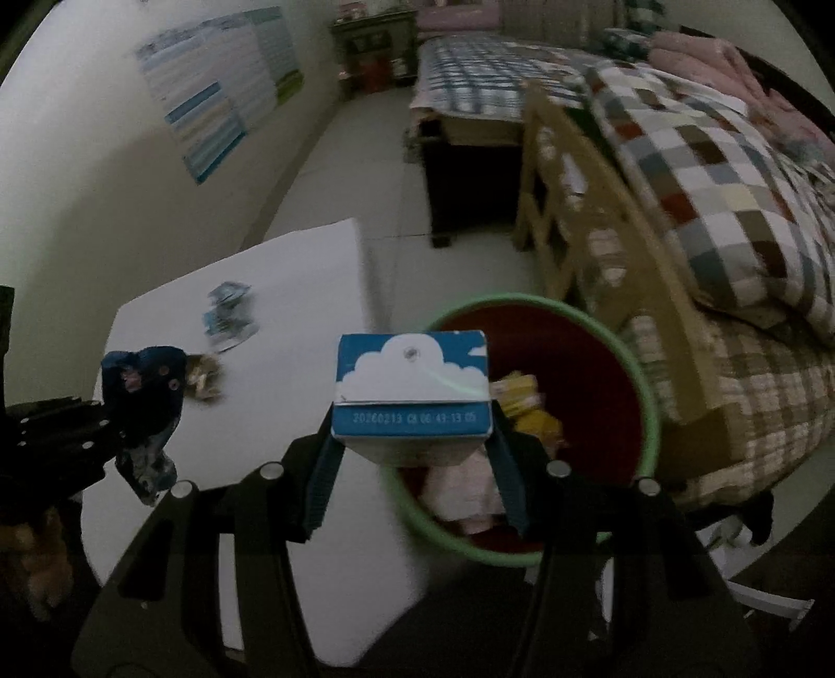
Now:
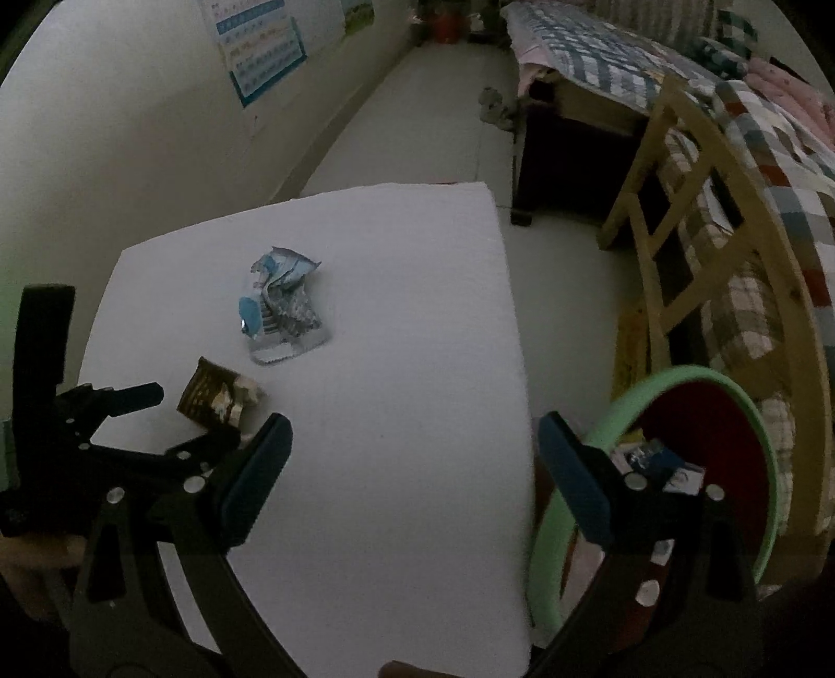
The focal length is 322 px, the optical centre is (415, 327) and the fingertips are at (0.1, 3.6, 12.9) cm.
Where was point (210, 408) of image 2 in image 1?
[187, 379]
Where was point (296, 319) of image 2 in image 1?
[237, 320]
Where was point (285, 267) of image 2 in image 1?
[229, 292]
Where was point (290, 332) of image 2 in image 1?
[235, 329]
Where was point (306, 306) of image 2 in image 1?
[241, 312]
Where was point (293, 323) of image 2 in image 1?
[236, 323]
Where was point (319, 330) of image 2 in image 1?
[251, 325]
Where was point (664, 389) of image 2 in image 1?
[462, 308]
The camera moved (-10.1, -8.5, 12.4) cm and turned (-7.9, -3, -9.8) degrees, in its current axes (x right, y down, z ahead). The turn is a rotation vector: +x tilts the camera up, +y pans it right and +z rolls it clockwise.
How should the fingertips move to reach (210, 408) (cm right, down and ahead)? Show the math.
In image 1: (187, 379)
Lens distortion: too large to triangulate
Depth ≈ 19.4 cm
Right of the camera ≈ -14.8 cm
Down from the camera ≈ 5.9 cm
From the fingertips = (right, down, depth) - fingertips = (-14.8, 5.9, 19.4) - (0.1, 3.6, 12.9) = (-14.9, 2.3, 6.5) cm
Between the fingers? no
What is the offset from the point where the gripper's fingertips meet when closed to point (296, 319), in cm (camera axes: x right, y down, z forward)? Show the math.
In image 1: (237, 320)
Lens distortion: too large to triangulate
Depth ≈ 22.3 cm
Right of the camera ≈ -8.6 cm
Down from the camera ≈ -0.6 cm
From the fingertips = (right, down, depth) - fingertips = (-8.6, -0.6, 22.3) - (0.1, 3.6, 12.9) = (-8.7, -4.2, 9.4) cm
Between the fingers? no
